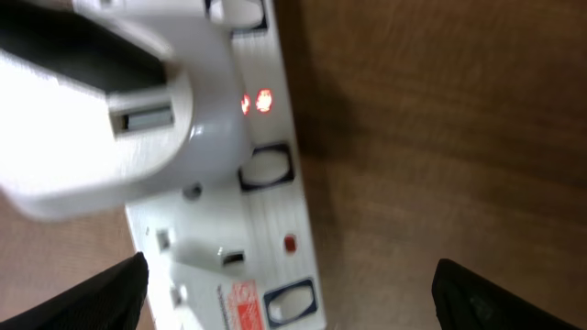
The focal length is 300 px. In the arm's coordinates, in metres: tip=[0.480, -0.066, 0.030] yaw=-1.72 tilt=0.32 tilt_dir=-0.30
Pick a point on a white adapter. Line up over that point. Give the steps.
White adapter: pixel (101, 101)
Going straight down, the gripper lands at: (288, 253)
Gap right in the picture ≈ -0.044 m
Gap up in the picture ≈ 0.051 m
Picture right, in the arm's axes = (cos(yaw), sin(yaw)) = (cos(-1.72), sin(-1.72)) = (-0.149, -0.989)
Picture up, in the arm's axes = (-sin(yaw), cos(yaw)) = (0.989, -0.149)
Move = gap right × picture right + gap up × picture up = -0.044 × (-0.149, -0.989) + 0.051 × (0.989, -0.149) = (0.057, 0.036) m
Target = tip + move = (0.480, -0.066) + (0.057, 0.036) = (0.537, -0.030) m
Distance to move = √(0.057² + 0.036²) = 0.067 m
Lined up already (within 0.02 m)? 0.067 ≥ 0.02, so no
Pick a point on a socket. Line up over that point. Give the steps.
Socket: pixel (266, 238)
Going straight down, the gripper lands at: (288, 253)
Gap right in the picture ≈ -0.008 m
Gap up in the picture ≈ 0.006 m
Picture right, in the arm's axes = (cos(yaw), sin(yaw)) = (cos(-1.72), sin(-1.72)) = (-0.149, -0.989)
Picture up, in the arm's axes = (-sin(yaw), cos(yaw)) = (0.989, -0.149)
Move = gap right × picture right + gap up × picture up = -0.008 × (-0.149, -0.989) + 0.006 × (0.989, -0.149) = (0.007, 0.007) m
Target = tip + move = (0.480, -0.066) + (0.007, 0.007) = (0.487, -0.059) m
Distance to move = √(0.007² + 0.007²) = 0.010 m
Lined up already (within 0.02 m)? 0.010 < 0.02, so yes
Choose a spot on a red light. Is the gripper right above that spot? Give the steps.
Red light: pixel (266, 101)
Going straight down, the gripper lands at: (288, 253)
Gap right in the picture ≈ -0.008 m
Gap up in the picture ≈ 0.054 m
Picture right, in the arm's axes = (cos(yaw), sin(yaw)) = (cos(-1.72), sin(-1.72)) = (-0.149, -0.989)
Picture up, in the arm's axes = (-sin(yaw), cos(yaw)) = (0.989, -0.149)
Move = gap right × picture right + gap up × picture up = -0.008 × (-0.149, -0.989) + 0.054 × (0.989, -0.149) = (0.055, 0.000) m
Target = tip + move = (0.480, -0.066) + (0.055, 0.000) = (0.535, -0.066) m
Distance to move = √(0.055² + 0.000²) = 0.055 m
Lined up (within 0.02 m)? 0.055 ≥ 0.02, so no
